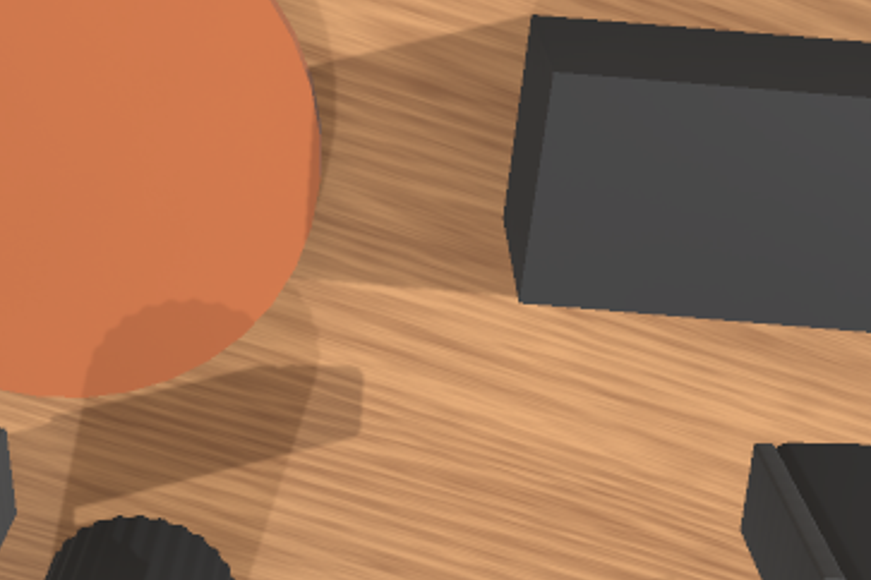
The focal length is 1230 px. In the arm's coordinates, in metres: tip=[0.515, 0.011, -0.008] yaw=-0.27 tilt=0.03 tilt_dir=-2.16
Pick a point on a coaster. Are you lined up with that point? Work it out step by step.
Coaster: at (37, 123)
Spot straight below the gripper: (381, 288)
Gap right in the image: about -0.053 m
Gap up in the image: about 0.029 m
Image right, in the arm's axes = (cos(yaw), sin(yaw)) = (cos(-0.27), sin(-0.27)) = (0.964, -0.267)
Image up, in the arm's axes = (-sin(yaw), cos(yaw)) = (0.267, 0.964)
Move = gap right * image right + gap up * image up = -0.053 * (0.964, -0.267) + 0.029 * (0.267, 0.964) = (-0.043, 0.042) m
New position = tip + move = (0.515, 0.011) + (-0.043, 0.042) = (0.472, 0.053) m
Distance to move = sqrt((-0.043)^2 + 0.042^2) = 0.060 m
Lined up (within 0.02 m)? 0.060 >= 0.02, so no
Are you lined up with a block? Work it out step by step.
Block: at (812, 183)
Spot straight below the gripper: (381, 288)
Gap right in the image: about 0.055 m
Gap up in the image: about 0.031 m
Image right, in the arm's axes = (cos(yaw), sin(yaw)) = (cos(-0.27), sin(-0.27)) = (0.964, -0.267)
Image up, in the arm's axes = (-sin(yaw), cos(yaw)) = (0.267, 0.964)
Move = gap right * image right + gap up * image up = 0.055 * (0.964, -0.267) + 0.031 * (0.267, 0.964) = (0.061, 0.015) m
New position = tip + move = (0.515, 0.011) + (0.061, 0.015) = (0.576, 0.026) m
Distance to move = sqrt(0.061^2 + 0.015^2) = 0.063 m
Lined up (within 0.02 m)? 0.063 >= 0.02, so no
